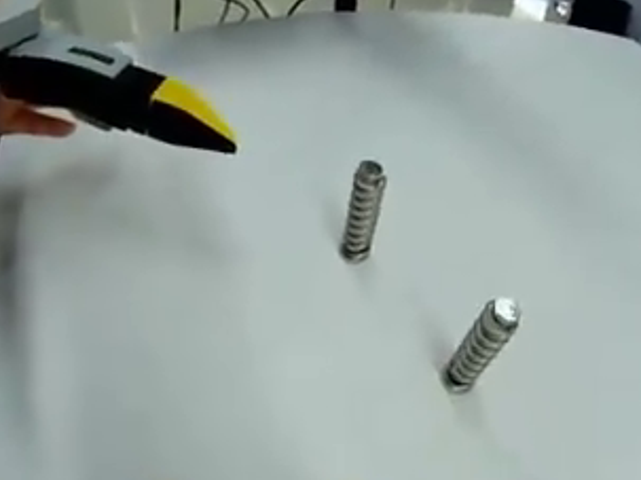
Query: From where the camera stands, is the point at (479,3) or the point at (506,271) closer? Answer in JSON.
Result: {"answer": "point at (506,271)"}
Query: From where the camera stands, is the point at (47,442) or the point at (221,56) closer? Answer in JSON.
Result: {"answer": "point at (47,442)"}
Query: Guess how far the point at (580,335) is from the lens. (in inches) Answer in JSON.
Result: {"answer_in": 8.8}
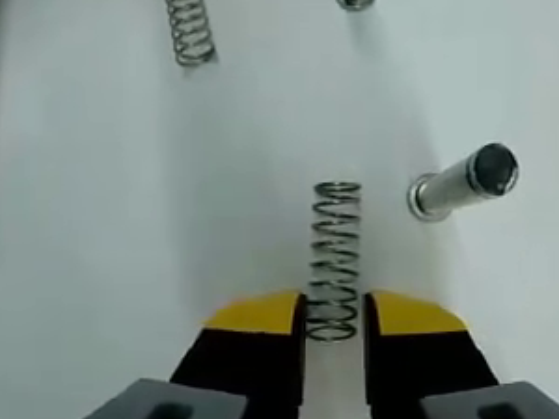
Query: From where the camera stands, is the point at (155,69) or the point at (507,352) closer? Answer in JSON.
Result: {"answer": "point at (507,352)"}
Query: Guess how far the point at (129,185) is from the lens. (in inches) Answer in JSON.
Result: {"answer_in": 5.7}
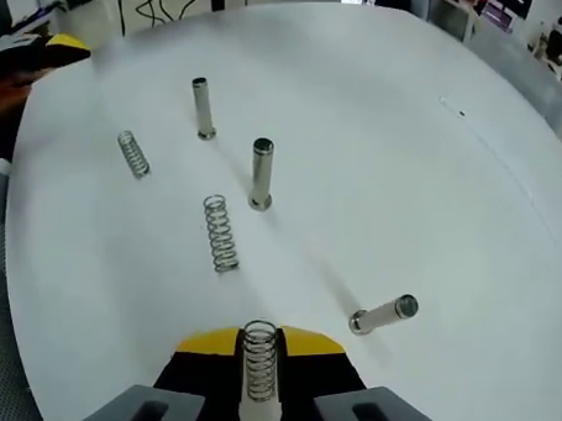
Query: From where the camera stands, is the point at (111,141) or the point at (426,345) closer? Answer in JSON.
Result: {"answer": "point at (426,345)"}
Query: Guess how far the point at (187,214) is from the lens. (in inches) Answer in JSON.
Result: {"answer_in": 7.2}
